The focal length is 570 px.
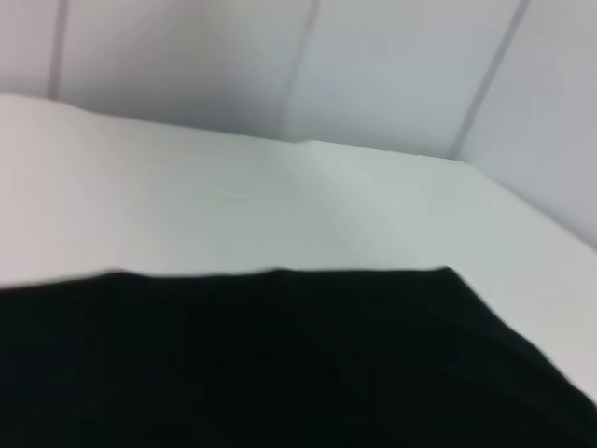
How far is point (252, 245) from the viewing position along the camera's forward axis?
0.584 m

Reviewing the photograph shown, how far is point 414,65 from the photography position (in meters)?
0.946

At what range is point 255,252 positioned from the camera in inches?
22.59

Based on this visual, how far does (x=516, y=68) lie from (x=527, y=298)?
0.515 m

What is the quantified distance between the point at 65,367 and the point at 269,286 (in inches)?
7.94

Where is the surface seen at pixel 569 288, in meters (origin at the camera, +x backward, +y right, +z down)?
(-0.740, 0.357, 0.080)

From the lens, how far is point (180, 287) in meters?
0.484

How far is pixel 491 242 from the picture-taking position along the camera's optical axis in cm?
79.0

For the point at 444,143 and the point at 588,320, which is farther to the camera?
the point at 444,143

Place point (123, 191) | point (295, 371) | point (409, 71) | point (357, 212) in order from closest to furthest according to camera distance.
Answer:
point (295, 371) < point (123, 191) < point (357, 212) < point (409, 71)

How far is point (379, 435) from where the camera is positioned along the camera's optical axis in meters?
0.411

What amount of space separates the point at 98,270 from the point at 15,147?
21.8 centimetres

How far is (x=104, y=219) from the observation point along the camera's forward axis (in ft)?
1.763

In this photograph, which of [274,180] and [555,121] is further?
[555,121]

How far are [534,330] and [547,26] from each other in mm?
597

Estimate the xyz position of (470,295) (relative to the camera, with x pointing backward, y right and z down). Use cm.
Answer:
(-63.4, 19.8, 7.6)

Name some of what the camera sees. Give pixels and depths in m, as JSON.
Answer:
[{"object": "pale panelled wall", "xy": [373, 65], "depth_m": 0.910}, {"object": "black shirt", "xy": [281, 365], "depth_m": 0.441}]

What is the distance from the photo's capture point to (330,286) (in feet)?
1.839
